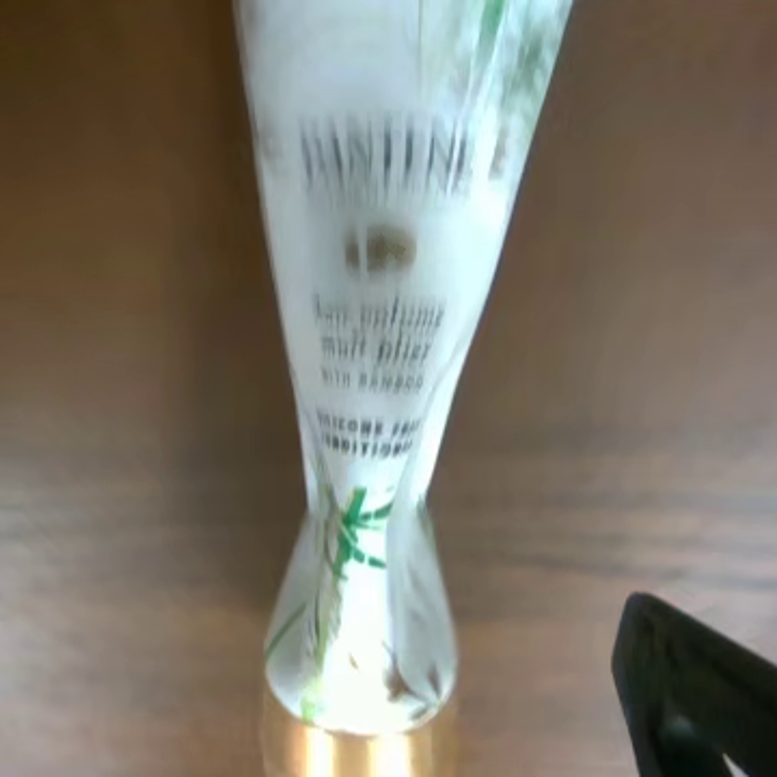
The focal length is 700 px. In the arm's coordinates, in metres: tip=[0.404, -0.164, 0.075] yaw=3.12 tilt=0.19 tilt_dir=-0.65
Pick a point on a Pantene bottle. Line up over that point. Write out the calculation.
Pantene bottle: at (396, 85)
Spot straight below the gripper: (327, 499)
Offset right in the image ≈ 0.008 m
Offset up in the image ≈ 0.071 m
Image right, in the arm's axes = (cos(yaw), sin(yaw)) = (cos(3.12), sin(3.12)) = (-1.000, 0.022)
Image up, in the arm's axes = (-sin(yaw), cos(yaw)) = (-0.022, -1.000)
Move = offset right × image right + offset up × image up = 0.008 × (-1.000, 0.022) + 0.071 × (-0.022, -1.000) = (-0.010, -0.071) m
Target = tip + move = (0.404, -0.164) + (-0.010, -0.071) = (0.394, -0.235) m
Distance to move = √((-0.010)² + (-0.071)²) = 0.072 m
Lined up to begin with (within 0.02 m)? 0.072 ≥ 0.02, so no
